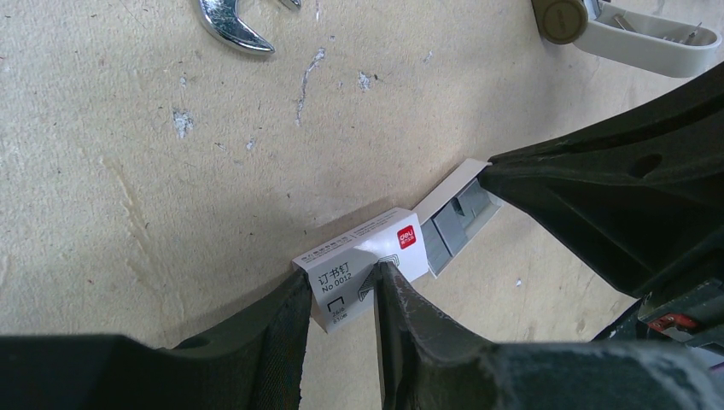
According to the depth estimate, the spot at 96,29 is 101 mm from the camera.
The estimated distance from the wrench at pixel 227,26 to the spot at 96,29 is 35 mm.
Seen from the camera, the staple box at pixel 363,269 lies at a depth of 146 mm.
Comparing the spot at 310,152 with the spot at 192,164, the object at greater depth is the spot at 310,152.
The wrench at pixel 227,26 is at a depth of 115 mm.
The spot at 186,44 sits 114 mm from the camera.
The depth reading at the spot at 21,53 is 94 mm.
